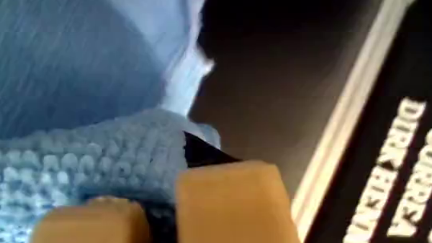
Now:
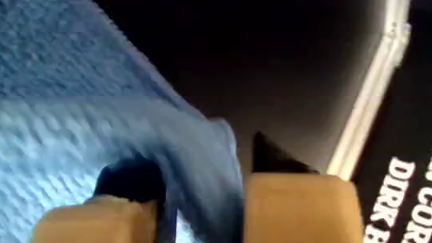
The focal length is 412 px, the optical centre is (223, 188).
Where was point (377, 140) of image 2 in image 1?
[387, 81]
